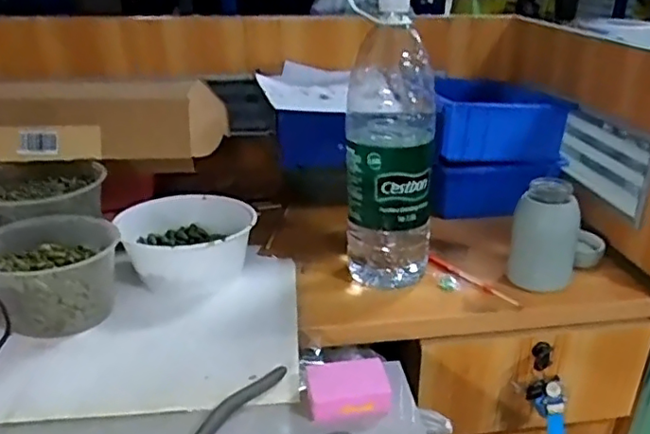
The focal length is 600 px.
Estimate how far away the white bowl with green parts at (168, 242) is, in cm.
75.0
